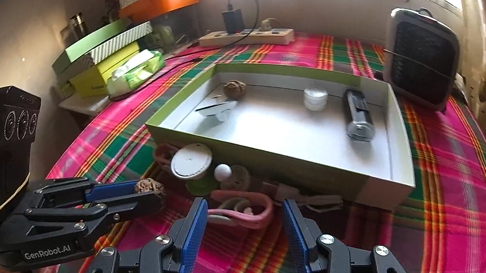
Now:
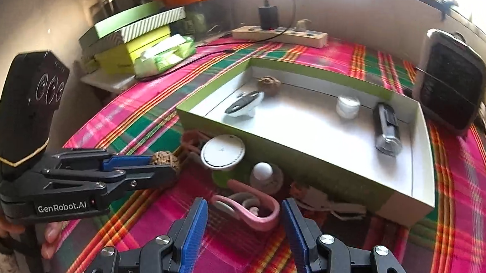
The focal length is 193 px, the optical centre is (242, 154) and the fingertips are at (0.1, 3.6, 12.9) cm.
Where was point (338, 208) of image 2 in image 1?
[313, 201]
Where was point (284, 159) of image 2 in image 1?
[251, 160]
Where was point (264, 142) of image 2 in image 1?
[232, 146]
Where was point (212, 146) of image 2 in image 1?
[180, 156]
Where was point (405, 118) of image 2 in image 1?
[378, 101]
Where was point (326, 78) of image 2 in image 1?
[292, 74]
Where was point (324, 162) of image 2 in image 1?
[293, 158]
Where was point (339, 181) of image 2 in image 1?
[311, 175]
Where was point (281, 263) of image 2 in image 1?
[261, 263]
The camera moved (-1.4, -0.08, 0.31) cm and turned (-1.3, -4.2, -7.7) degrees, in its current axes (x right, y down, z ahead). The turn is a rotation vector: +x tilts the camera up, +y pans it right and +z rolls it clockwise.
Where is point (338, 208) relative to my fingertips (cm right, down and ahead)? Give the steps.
Match in image 1: (313, 201)
Lens distortion: too large to triangulate
Depth ≈ 12.3 cm
Right of the camera ≈ 6.9 cm
Down from the camera ≈ 3.9 cm
Offset = (right, down, depth) - fingertips = (6.9, 3.9, 12.3) - (0.1, 3.6, 12.9) = (6.8, 0.3, -0.6) cm
Between the fingers? no
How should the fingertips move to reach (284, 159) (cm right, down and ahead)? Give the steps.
Match in image 1: (251, 160)
Lens distortion: small
Corrected for the turn = (251, 160) rotated by (1.3, 4.2, 7.7) degrees = (265, 158)
Shift in x = 265 - 284 = -19 px
Pixels from centre = 265 - 242 = 23 px
Depth = (focal length * move right - pixels from centre * move ahead) / shift = (193 * (-1.4) - 23 * 0.31) / (-19) = (-270.2 - 7.13) / (-19) = -277.33 / (-19) = 14.6 cm
Right of the camera = (x - centre x) * depth / focal length = (284 - 242) * 14.6 / 193 = 3.2 cm
Down from the camera = (y - centre y) * depth / focal length = (159 - 154) * 14.6 / 193 = 0.4 cm
Offset = (right, down, depth) - fingertips = (3.2, 0.4, 14.6) - (0.1, 3.6, 12.9) = (3.1, -3.2, 1.7) cm
Between the fingers? no
